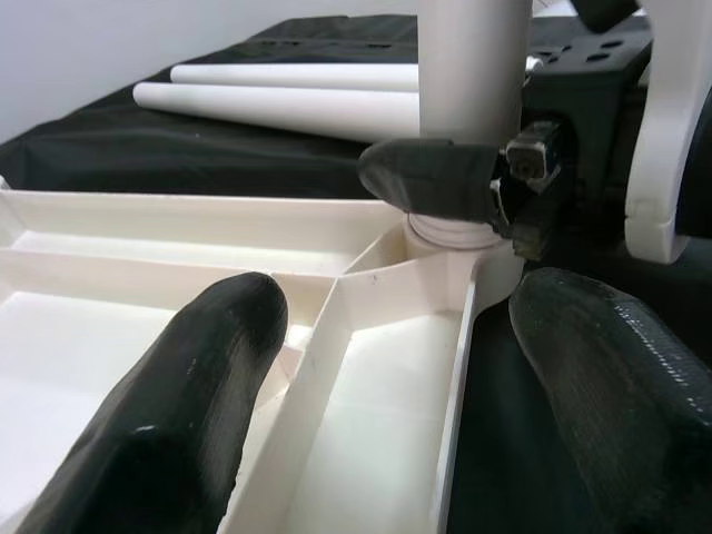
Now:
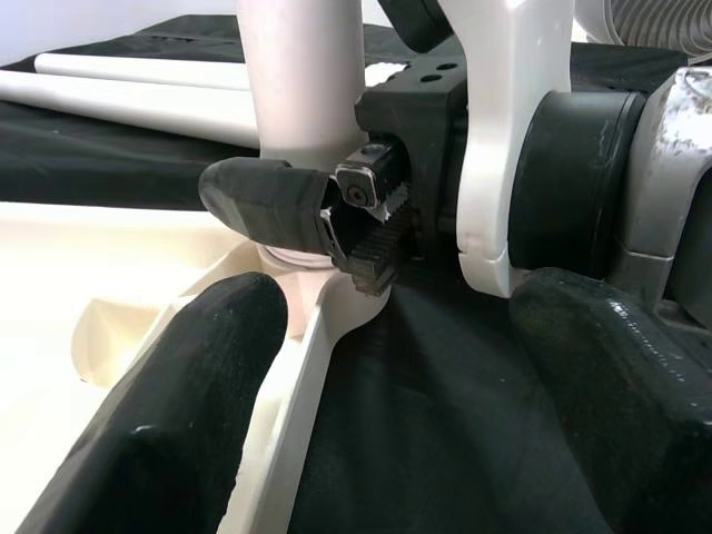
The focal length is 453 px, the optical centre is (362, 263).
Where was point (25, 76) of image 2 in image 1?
[165, 86]
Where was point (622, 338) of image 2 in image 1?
on the gripper
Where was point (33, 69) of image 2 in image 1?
[170, 80]
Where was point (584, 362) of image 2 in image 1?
on the gripper
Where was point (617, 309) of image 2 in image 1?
on the gripper
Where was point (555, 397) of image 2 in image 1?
on the gripper
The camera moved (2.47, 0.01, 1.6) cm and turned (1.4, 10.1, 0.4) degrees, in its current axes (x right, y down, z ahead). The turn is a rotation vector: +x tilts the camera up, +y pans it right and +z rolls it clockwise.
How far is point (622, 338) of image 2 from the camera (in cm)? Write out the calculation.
Match in image 1: it moves with the camera, so can't triangulate
Estimated depth ≈ 6.5 cm
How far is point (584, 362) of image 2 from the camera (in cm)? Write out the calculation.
Match in image 1: it moves with the camera, so can't triangulate
Estimated depth ≈ 7.2 cm
